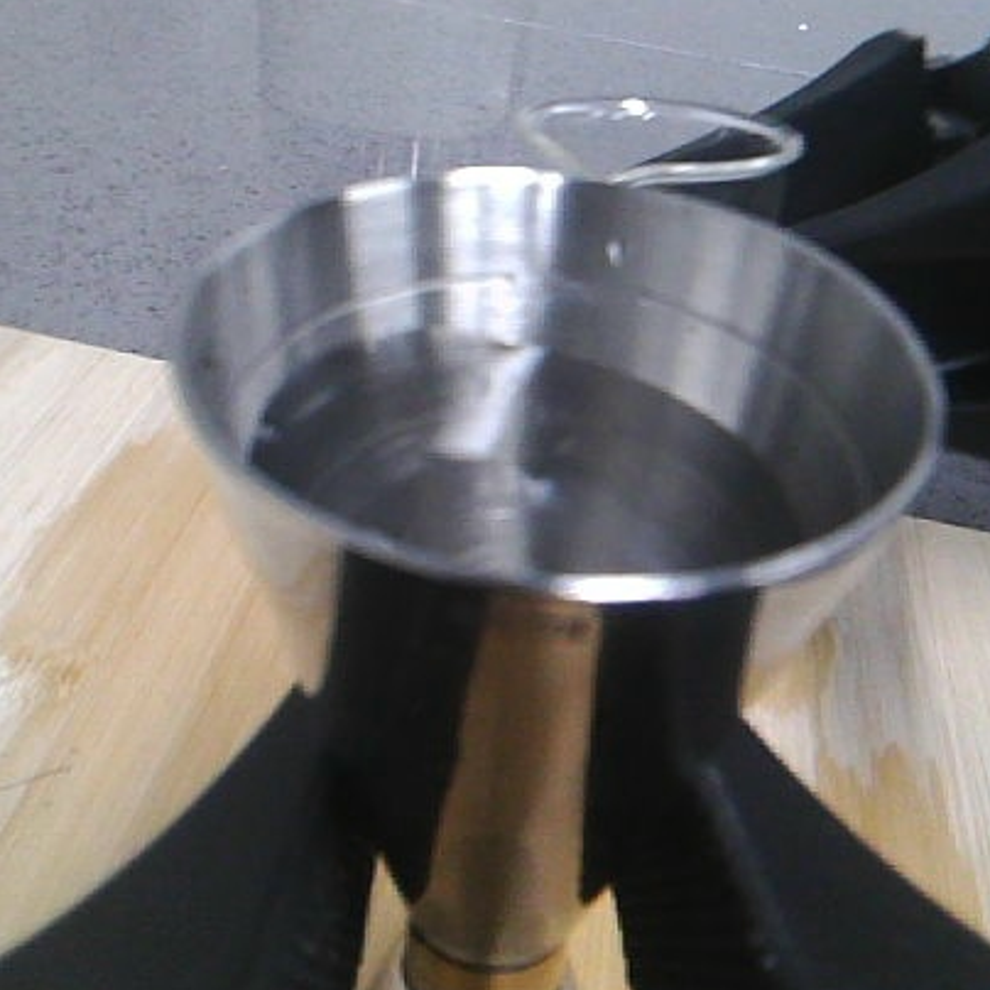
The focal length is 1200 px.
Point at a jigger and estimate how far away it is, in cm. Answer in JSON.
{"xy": [562, 442], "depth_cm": 10.1}
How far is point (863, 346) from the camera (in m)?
0.084
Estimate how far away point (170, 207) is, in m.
0.415
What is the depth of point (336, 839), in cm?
8.2
